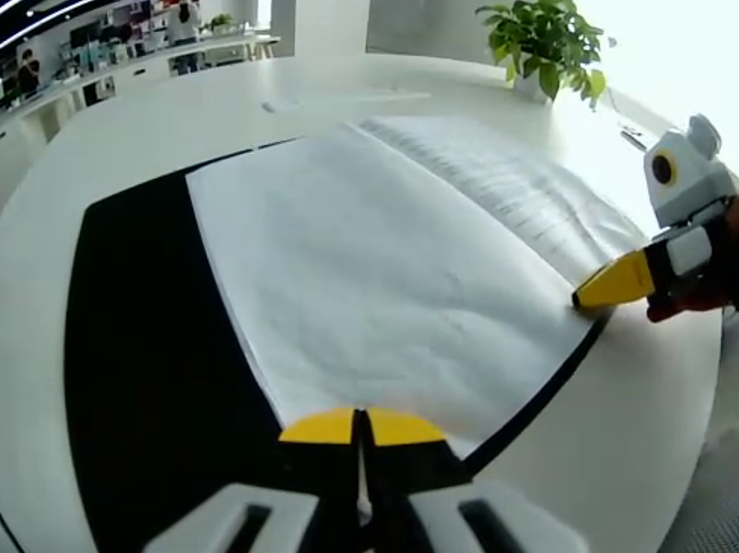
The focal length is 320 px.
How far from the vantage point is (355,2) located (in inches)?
79.97

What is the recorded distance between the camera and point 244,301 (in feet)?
0.516

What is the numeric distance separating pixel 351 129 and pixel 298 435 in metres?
0.302

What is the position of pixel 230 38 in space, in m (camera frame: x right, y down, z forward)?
(-1.171, -2.010, 1.949)

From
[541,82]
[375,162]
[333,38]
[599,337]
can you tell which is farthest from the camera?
[333,38]

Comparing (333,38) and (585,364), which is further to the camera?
(333,38)

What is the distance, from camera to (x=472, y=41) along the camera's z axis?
2082mm

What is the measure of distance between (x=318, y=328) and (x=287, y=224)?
84 mm

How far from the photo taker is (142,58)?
5.073ft

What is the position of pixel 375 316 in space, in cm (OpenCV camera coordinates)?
(0.3, 2.0, 15.6)

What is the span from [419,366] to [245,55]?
4.023 m

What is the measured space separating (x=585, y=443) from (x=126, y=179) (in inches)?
16.48

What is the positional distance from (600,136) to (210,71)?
39.76 inches

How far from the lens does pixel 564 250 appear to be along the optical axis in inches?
7.87

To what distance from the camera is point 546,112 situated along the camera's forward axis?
584mm

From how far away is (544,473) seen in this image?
10.5 cm

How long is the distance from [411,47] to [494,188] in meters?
3.199

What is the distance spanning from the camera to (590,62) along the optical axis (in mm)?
515

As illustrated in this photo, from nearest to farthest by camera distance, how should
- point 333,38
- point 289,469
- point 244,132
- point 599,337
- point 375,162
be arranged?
point 289,469, point 599,337, point 375,162, point 244,132, point 333,38

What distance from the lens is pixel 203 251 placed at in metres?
0.181

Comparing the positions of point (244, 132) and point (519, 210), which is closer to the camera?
point (519, 210)

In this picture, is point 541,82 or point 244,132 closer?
point 244,132

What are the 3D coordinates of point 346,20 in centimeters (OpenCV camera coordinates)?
(-18.3, -224.7, 213.2)
